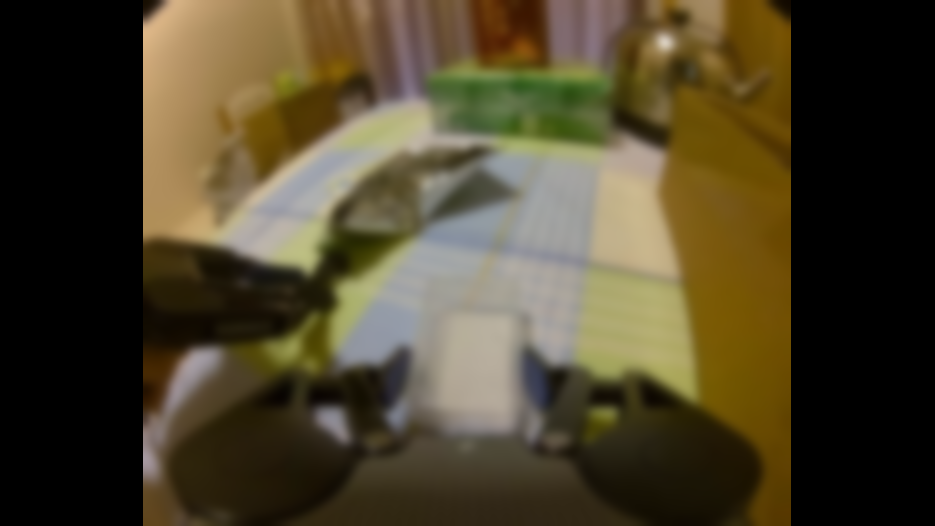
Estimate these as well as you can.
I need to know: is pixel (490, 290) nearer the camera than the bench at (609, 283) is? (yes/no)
Yes
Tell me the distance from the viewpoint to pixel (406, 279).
Looks like 22.9 centimetres.
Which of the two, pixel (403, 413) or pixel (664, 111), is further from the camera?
That would be pixel (664, 111).
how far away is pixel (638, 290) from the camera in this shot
Roughly 19.7 centimetres.
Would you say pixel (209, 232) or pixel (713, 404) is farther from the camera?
I think pixel (209, 232).
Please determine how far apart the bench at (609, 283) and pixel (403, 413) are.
The distance is about 16.4 centimetres.
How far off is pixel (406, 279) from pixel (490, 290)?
9.3 centimetres or so.
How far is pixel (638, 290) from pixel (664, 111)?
Best guess: 34.4 centimetres.
